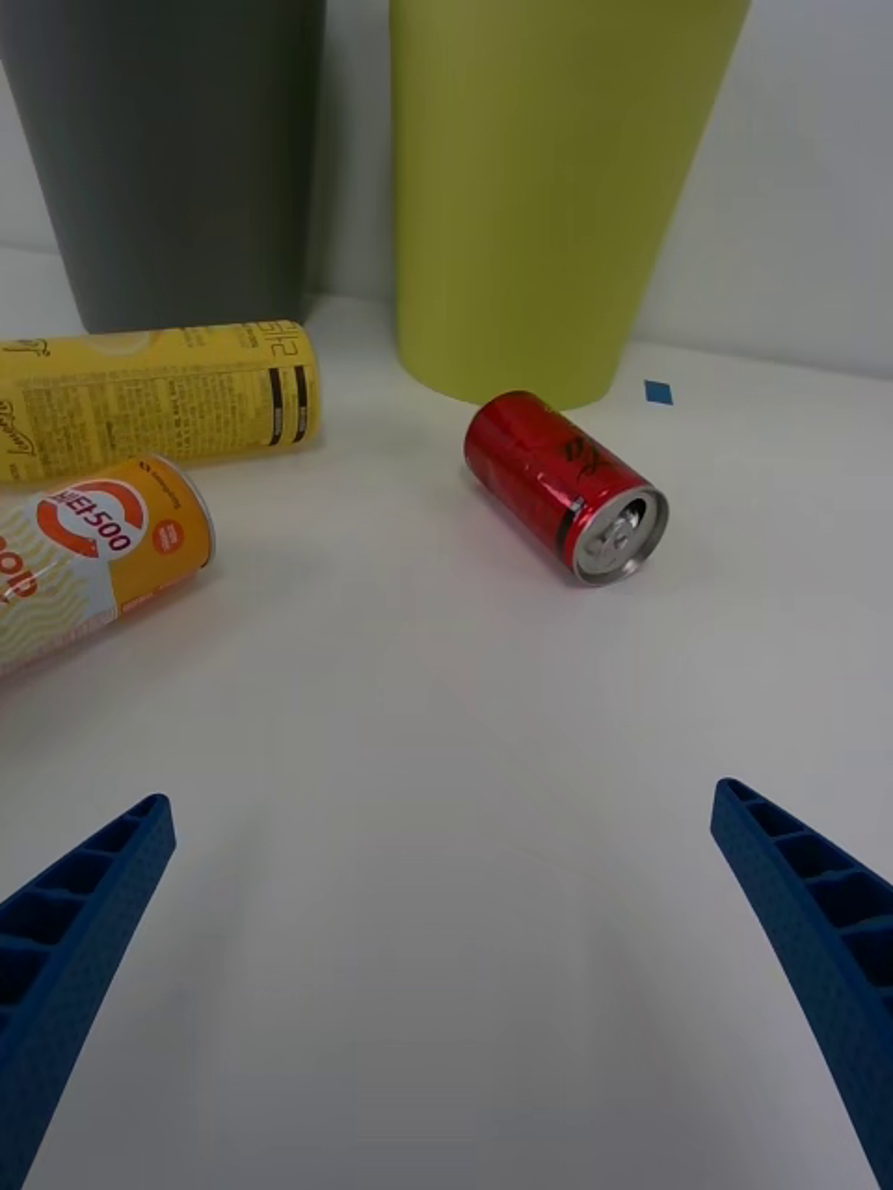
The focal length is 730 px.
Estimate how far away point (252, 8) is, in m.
0.37
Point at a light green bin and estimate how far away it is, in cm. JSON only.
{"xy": [559, 186], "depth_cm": 38.4}
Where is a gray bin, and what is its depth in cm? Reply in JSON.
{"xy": [186, 149], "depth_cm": 40.6}
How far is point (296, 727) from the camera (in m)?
0.26
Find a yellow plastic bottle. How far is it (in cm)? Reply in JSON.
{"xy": [159, 387], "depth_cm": 34.1}
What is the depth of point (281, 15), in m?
0.39
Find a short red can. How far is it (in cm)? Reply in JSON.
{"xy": [566, 484], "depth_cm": 32.4}
